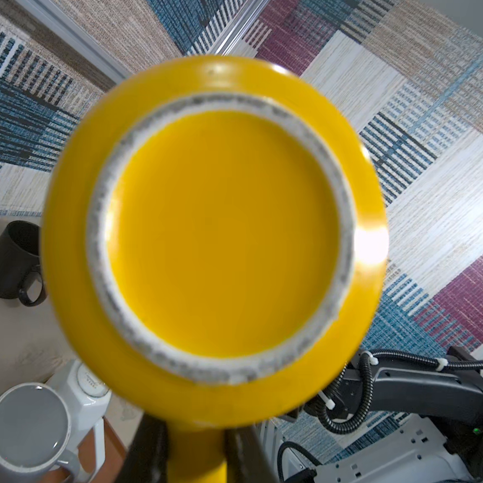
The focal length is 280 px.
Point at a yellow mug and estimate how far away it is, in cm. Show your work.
Location: (214, 245)
Opposite edges: (113, 89), (316, 392)
Size in pixels = √((316 − 113)² + (392 − 89)²) = 365 px
Physical size ≈ 7.0 cm
Depth = focal length × physical size ÷ size in pixels = 280 × 7.0 ÷ 365 = 5.4 cm
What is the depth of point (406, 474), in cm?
38.2
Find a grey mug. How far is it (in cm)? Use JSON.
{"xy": [13, 444], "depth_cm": 23.9}
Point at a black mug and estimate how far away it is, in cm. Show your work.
Location: (10, 268)
Opposite edges: (6, 227), (13, 298)
Size in pixels = √((13 − 6)² + (298 − 227)²) = 71 px
Physical size ≈ 11.6 cm
Depth = focal length × physical size ÷ size in pixels = 280 × 11.6 ÷ 71 = 45.7 cm
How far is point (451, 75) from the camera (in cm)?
60.8
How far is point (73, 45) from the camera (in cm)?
44.2
